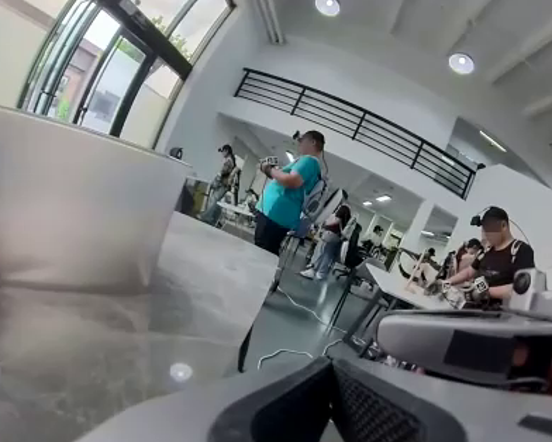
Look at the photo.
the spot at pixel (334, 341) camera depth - 1.72 m.
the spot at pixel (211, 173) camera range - 5.88 m.
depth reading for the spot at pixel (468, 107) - 3.83 m.
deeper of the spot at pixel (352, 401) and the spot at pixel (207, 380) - The spot at pixel (207, 380).
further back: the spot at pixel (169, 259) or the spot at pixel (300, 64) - The spot at pixel (300, 64).
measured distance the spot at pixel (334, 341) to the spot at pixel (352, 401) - 2.01 m.
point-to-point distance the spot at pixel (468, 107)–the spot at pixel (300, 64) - 4.43 m.
